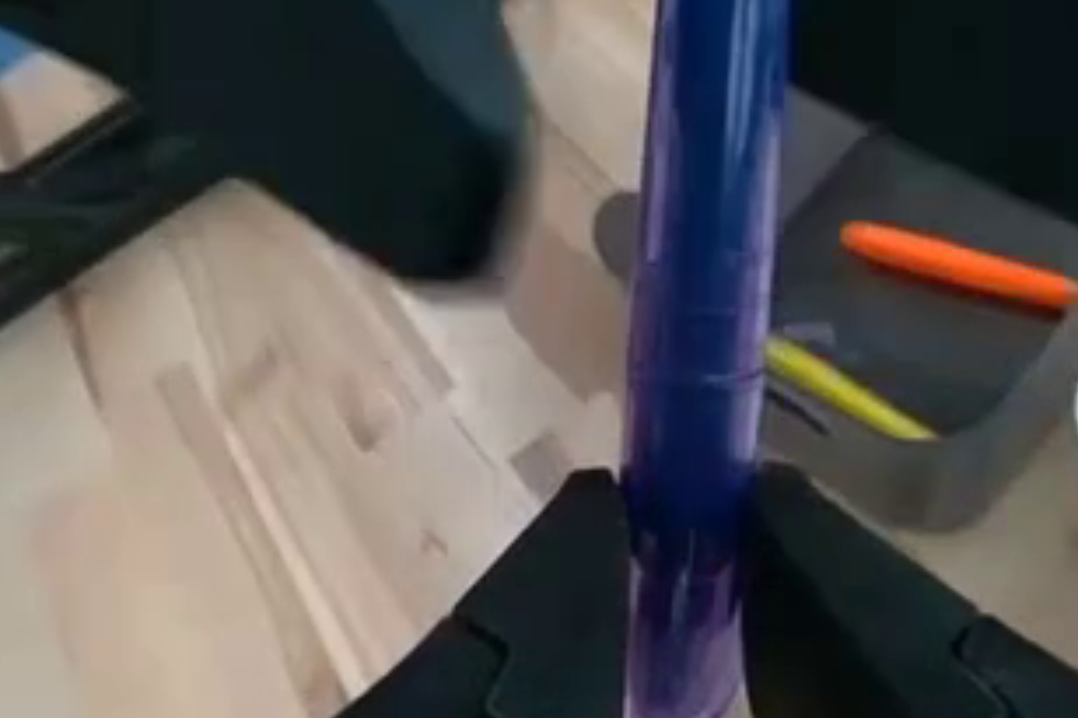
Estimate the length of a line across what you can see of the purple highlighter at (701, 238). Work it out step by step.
Physical size ≈ 1.1 cm
Opposite edges: (641, 234), (770, 244)
Size in pixels = √((770 - 641)² + (244 - 234)²) = 129 px
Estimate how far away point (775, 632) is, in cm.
8.6
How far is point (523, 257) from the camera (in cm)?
46.1
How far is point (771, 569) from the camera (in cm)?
8.7
